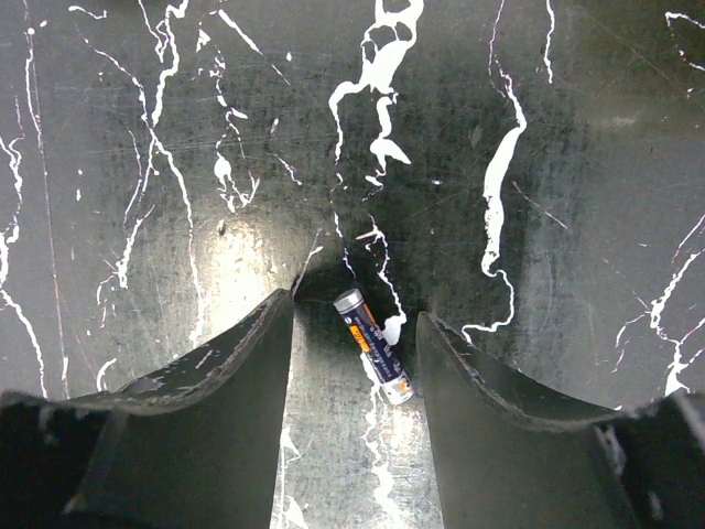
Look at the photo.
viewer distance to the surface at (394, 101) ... 138 mm
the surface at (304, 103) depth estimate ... 141 mm
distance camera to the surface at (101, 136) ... 151 mm
